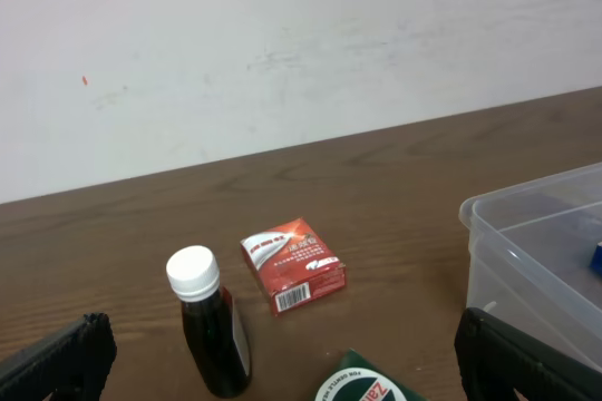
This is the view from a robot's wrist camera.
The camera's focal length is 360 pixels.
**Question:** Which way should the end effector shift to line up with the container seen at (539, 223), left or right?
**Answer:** Right, no doubt.

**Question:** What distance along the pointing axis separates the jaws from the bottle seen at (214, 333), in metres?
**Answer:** Roughly 0.099 m.

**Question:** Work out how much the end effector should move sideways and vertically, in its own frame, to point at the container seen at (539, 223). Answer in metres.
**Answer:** It's 0.203 m right and 0.065 m down.

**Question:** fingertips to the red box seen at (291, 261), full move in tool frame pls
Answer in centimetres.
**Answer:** It's 1.4 cm right, 11.8 cm down and 19.5 cm forward.

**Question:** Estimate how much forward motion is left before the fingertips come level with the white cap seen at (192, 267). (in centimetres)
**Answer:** That'd be 10.9 cm.

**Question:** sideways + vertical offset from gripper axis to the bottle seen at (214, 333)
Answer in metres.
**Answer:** To center the bottle seen at (214, 333) on the tool axis, the gripper moves 0.039 m left and 0.105 m down.

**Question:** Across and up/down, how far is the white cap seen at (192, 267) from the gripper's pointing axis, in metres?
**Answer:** Shift 0.050 m left and 0.061 m down.

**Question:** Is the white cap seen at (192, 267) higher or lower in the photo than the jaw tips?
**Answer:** The white cap seen at (192, 267) is higher in the photo.

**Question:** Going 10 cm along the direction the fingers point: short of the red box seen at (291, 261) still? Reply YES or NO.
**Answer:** YES

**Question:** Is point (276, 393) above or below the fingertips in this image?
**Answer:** In the image, point (276, 393) is below the fingertips.

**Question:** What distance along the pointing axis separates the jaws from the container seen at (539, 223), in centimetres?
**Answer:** It's 17.1 cm.

